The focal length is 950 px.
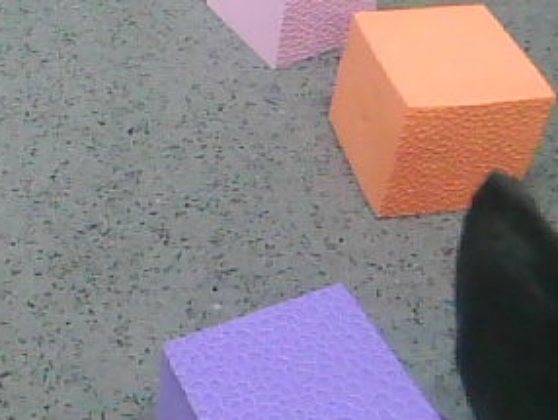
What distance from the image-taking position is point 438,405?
1.134 feet

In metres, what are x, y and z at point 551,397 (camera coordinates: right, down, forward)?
(0.023, 0.016, 0.090)

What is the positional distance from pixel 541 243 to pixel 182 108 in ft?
1.14

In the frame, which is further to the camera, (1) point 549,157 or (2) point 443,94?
(1) point 549,157

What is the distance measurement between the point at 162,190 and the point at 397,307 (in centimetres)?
10.3

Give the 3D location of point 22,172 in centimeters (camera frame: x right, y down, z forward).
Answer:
(-10.7, -1.4, 39.2)

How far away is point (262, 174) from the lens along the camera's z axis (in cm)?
41.0

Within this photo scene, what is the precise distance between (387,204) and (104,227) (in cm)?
11.3

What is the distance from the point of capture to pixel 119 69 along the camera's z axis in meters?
0.45

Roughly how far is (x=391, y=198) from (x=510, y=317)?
11.76 inches

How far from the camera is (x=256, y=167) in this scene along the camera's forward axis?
0.41 m

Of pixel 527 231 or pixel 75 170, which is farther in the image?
pixel 75 170

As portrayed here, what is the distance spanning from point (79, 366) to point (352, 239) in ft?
0.40

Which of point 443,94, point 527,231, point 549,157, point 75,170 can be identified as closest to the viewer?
point 527,231

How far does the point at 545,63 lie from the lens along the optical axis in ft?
1.62

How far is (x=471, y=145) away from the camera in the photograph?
0.38 metres

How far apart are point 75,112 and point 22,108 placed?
0.078ft

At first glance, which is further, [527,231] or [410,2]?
[410,2]

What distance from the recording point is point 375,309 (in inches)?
14.58

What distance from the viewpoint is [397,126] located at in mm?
369

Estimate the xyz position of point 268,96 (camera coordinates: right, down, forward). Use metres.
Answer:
(-0.005, -0.052, 0.448)

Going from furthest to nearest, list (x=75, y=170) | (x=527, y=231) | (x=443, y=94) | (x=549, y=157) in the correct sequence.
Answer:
(x=549, y=157) → (x=75, y=170) → (x=443, y=94) → (x=527, y=231)

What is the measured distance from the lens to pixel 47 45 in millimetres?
454
